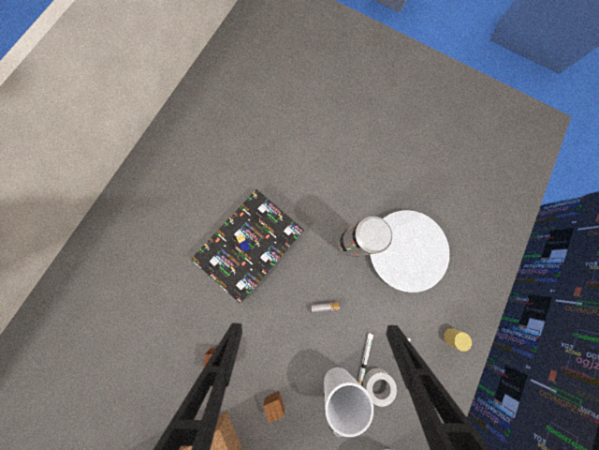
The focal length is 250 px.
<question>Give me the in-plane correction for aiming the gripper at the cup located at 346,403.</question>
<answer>right 6.8 cm, then down 31.9 cm</answer>
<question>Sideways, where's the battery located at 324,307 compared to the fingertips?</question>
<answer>right 3.4 cm</answer>
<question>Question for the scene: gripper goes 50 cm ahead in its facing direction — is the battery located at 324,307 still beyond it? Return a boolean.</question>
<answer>false</answer>
